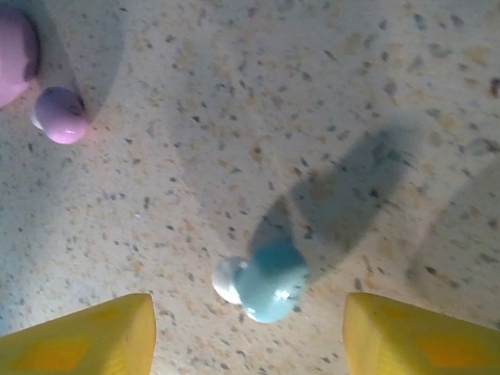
If a person has spotted the loose pale blue earbud at (262, 282), is looking rightward in the picture the right advice for finding the lilac earbud at (62, 113)?
No.
Does nudging the loose pale blue earbud at (262, 282) on its left side, as the camera sees it, move it farther or closer, relative to the lilac earbud at (62, 113)?
Farther.
Suppose you tipped the photo onto its side so its top edge faced right. Which of the lilac earbud at (62, 113) or the loose pale blue earbud at (262, 282) would sit nearer the right edge?
The lilac earbud.
